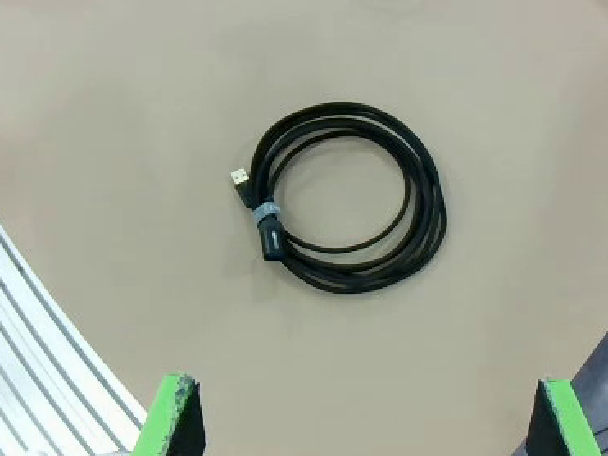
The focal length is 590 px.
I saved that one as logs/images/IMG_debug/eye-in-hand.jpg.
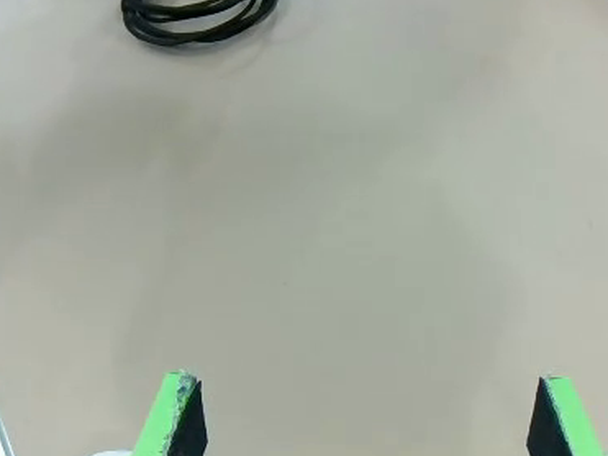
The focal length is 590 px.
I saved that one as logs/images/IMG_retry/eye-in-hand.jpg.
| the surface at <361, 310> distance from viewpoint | 34.7cm |
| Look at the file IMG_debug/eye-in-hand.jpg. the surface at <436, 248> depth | 44.4cm |
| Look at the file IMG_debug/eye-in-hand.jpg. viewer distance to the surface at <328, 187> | 47.7cm |
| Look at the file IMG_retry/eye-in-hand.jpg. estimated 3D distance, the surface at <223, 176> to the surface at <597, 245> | 25.6cm |
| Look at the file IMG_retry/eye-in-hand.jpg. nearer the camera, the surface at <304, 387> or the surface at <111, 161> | the surface at <304, 387> |
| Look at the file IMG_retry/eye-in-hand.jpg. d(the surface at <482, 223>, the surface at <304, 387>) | 15.4cm |
